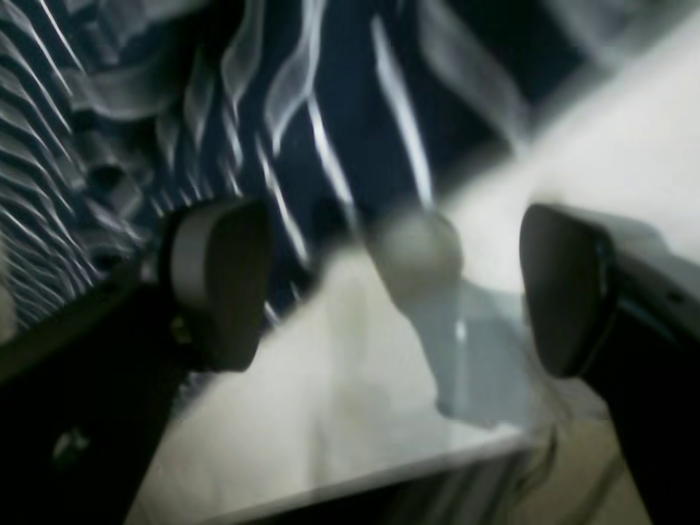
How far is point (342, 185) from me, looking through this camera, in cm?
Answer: 12.3 cm
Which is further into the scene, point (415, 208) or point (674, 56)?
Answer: point (415, 208)
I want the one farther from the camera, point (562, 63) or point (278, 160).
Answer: point (278, 160)
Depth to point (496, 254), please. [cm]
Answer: 11.5 cm
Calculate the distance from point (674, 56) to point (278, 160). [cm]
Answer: 10.2 cm
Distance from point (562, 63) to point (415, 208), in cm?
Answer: 5.5 cm
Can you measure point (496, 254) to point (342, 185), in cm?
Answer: 5.1 cm
